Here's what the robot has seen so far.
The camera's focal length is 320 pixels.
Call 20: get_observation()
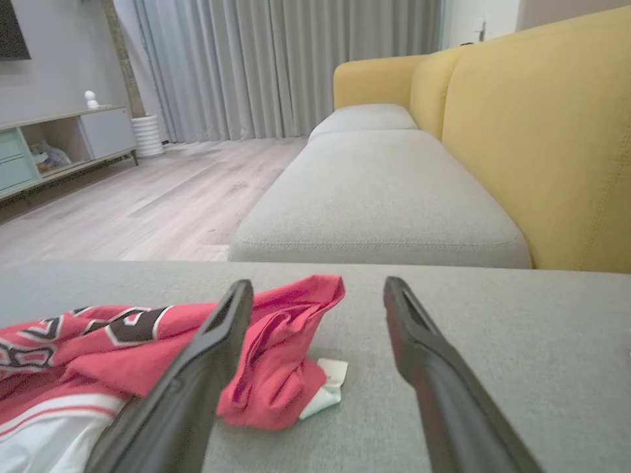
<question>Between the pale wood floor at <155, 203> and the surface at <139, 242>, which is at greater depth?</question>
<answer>pale wood floor at <155, 203></answer>
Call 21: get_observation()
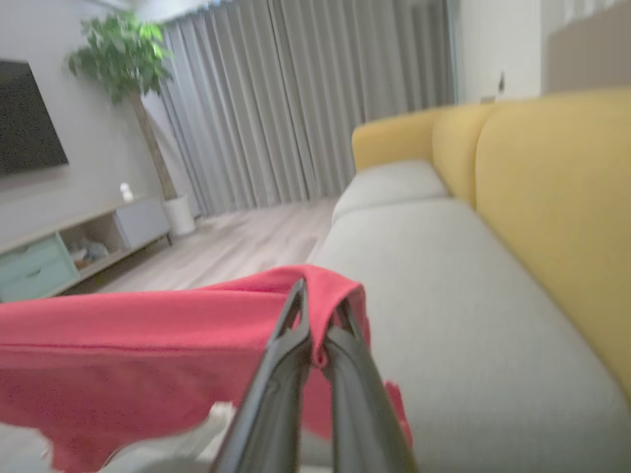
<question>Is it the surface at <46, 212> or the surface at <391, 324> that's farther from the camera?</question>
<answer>surface at <46, 212></answer>
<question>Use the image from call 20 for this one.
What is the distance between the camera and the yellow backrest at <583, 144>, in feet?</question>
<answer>1.6</answer>
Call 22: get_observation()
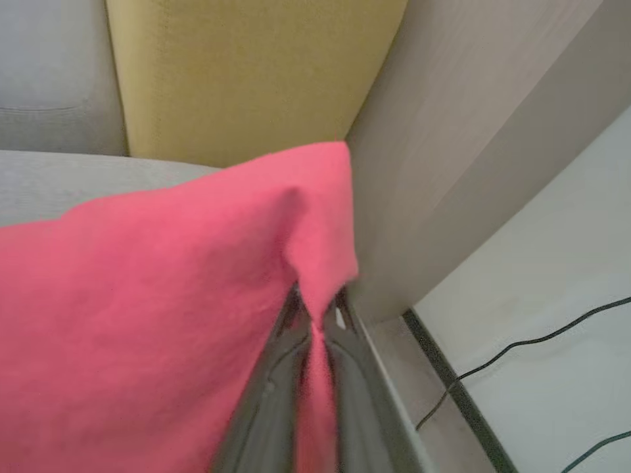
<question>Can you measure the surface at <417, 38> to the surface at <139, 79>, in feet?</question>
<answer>1.1</answer>
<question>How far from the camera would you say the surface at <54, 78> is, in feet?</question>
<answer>1.4</answer>
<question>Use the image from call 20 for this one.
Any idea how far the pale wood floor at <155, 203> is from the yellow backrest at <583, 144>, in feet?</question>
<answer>6.4</answer>
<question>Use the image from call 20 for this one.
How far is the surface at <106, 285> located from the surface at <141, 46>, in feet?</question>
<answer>13.0</answer>
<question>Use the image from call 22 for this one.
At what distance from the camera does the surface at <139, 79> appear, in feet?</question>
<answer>1.3</answer>
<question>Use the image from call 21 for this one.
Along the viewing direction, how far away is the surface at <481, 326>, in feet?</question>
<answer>1.8</answer>
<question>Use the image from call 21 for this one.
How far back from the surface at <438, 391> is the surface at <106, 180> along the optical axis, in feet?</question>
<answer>7.6</answer>
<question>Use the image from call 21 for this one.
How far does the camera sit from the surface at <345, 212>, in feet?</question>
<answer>5.2</answer>
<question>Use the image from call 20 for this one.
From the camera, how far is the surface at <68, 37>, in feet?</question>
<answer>8.4</answer>
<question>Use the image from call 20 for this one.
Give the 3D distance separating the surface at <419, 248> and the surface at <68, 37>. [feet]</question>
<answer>10.8</answer>
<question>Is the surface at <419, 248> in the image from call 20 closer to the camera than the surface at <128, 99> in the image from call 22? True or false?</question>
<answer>False.</answer>
